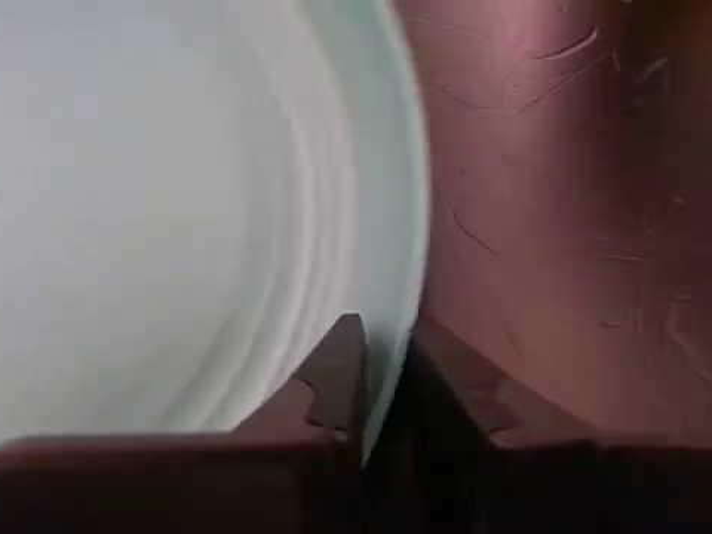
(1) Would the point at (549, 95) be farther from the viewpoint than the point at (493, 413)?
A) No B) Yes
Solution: B) Yes
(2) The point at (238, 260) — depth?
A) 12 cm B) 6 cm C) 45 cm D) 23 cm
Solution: A) 12 cm
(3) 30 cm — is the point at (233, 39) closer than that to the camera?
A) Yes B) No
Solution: A) Yes
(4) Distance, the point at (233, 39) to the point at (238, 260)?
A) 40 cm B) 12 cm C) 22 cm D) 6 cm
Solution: D) 6 cm
